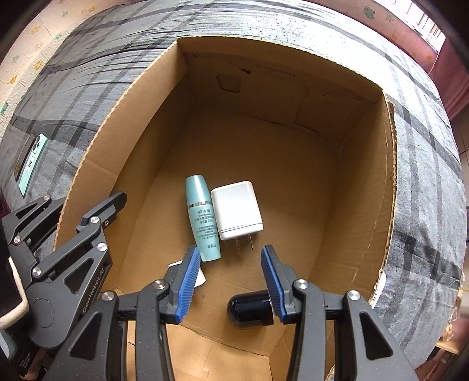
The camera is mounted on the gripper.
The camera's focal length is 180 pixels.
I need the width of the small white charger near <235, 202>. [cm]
About 4.1 cm.
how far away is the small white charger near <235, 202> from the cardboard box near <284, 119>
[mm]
About 126 mm, straight-line.
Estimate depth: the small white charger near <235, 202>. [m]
Around 0.169 m.
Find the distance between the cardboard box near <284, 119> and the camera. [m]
Depth: 0.203 m.
